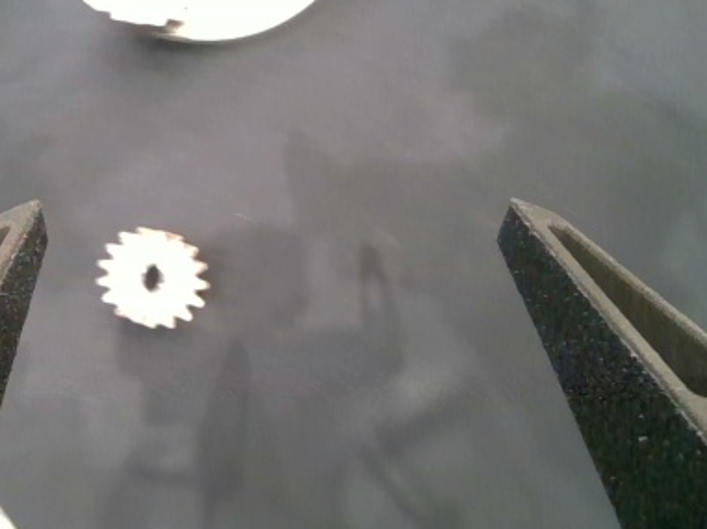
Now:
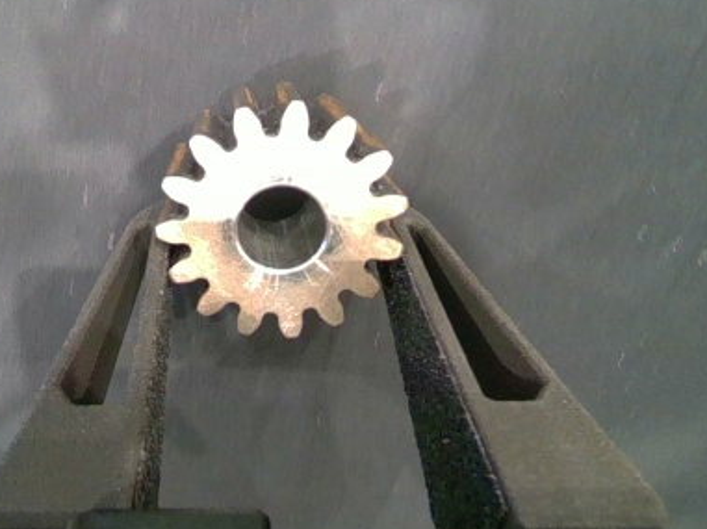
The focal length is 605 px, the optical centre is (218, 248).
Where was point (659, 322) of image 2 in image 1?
[387, 307]
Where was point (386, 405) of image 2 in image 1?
[253, 360]
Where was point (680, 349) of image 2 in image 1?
[401, 322]
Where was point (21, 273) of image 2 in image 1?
[67, 292]
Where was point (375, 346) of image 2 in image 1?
[243, 325]
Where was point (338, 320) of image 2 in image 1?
[203, 290]
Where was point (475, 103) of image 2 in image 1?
[275, 202]
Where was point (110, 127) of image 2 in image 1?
[111, 220]
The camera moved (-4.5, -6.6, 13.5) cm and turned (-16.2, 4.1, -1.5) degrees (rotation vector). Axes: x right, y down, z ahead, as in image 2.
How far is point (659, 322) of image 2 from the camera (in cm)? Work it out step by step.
Match in image 1: (387, 307)
Lens distortion: small
With the camera's turn undone = (387, 307) rotated by (16.2, -4.1, 1.5) degrees = (343, 139)
Parallax in x = 343 - 659 = -316 px
Pixels from centre = 343 - 218 = 125 px
Depth = (focal length * move right - pixels from centre * move ahead) / parallax = (605 * (-4.5) - 125 * 13.5) / (-316) = (-2722.5 - 1687.5) / (-316) = -4410 / (-316) = 14.0 cm
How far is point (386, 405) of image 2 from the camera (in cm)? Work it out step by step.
Match in image 1: (253, 360)
Lens distortion: small
With the camera's turn undone = (253, 360) rotated by (16.2, -4.1, 1.5) degrees = (209, 188)
Parallax in y = 188 - 405 = -217 px
Pixels from centre = 188 - 248 = -60 px
Depth = (focal length * move down - pixels from centre * move ahead) / parallax = (605 * (-6.6) - (-60) * 13.5) / (-217) = (-3993 - (-810)) / (-217) = -3183 / (-217) = 14.7 cm
